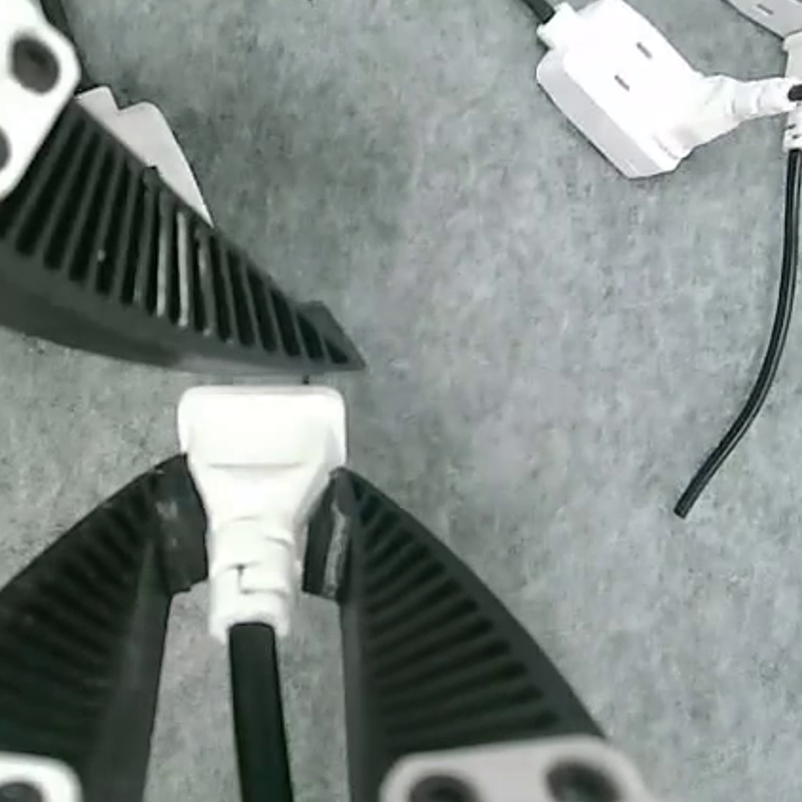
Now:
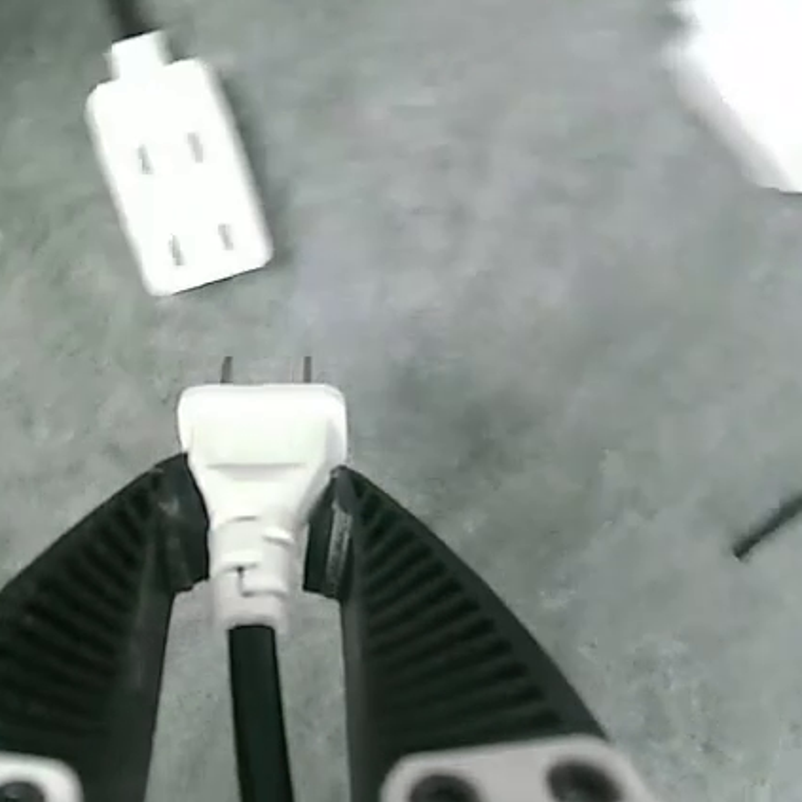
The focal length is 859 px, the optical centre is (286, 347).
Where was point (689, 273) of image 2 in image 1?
[586, 260]
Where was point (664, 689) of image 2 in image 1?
[645, 660]
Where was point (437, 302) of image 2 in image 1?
[383, 313]
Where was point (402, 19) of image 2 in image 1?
[314, 59]
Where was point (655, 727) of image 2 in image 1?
[645, 700]
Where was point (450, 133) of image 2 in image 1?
[369, 157]
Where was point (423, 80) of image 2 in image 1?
[340, 111]
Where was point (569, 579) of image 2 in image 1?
[543, 564]
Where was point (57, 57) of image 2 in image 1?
hidden
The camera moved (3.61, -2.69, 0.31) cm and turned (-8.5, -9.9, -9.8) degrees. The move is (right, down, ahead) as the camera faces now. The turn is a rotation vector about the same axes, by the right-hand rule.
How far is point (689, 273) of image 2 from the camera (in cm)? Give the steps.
Match in image 1: (586, 260)
Lens distortion: small
Without the rotation = (586, 260) rotated by (8.5, 9.9, 9.8) degrees = (798, 188)
Shift in x = 798 - 689 = 109 px
Pixels from centre = 798 - 286 = 512 px
Depth = (focal length * move right - pixels from centre * move ahead) / shift = (859 * 3.61 - 512 * 0.31) / 109 = (3100.99 - 158.72) / 109 = 2942.27 / 109 = 27.0 cm
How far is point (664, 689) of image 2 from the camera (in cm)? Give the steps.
Match in image 1: (645, 660)
Lens distortion: small
Without the rotation = (645, 660) rotated by (8.5, 9.9, 9.8) degrees = (758, 613)
Shift in x = 758 - 664 = 94 px
Pixels from centre = 758 - 286 = 472 px
Depth = (focal length * move right - pixels from centre * move ahead) / shift = (859 * 3.61 - 472 * 0.31) / 94 = (3100.99 - 146.32) / 94 = 2954.67 / 94 = 31.4 cm
